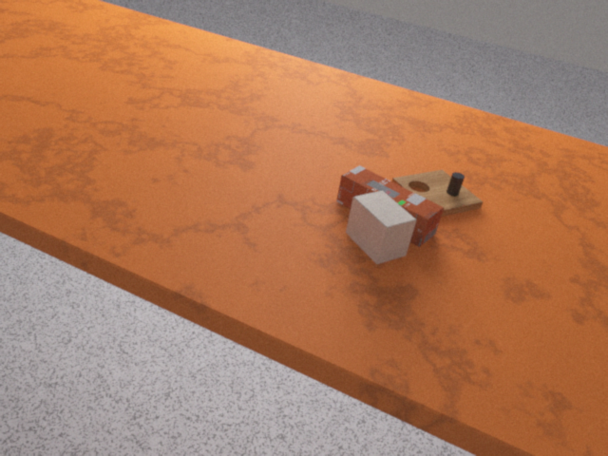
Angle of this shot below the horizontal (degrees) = 35
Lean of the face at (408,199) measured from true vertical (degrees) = 90
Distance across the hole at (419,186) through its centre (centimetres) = 2.9
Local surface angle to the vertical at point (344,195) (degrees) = 0
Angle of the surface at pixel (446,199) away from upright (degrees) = 89
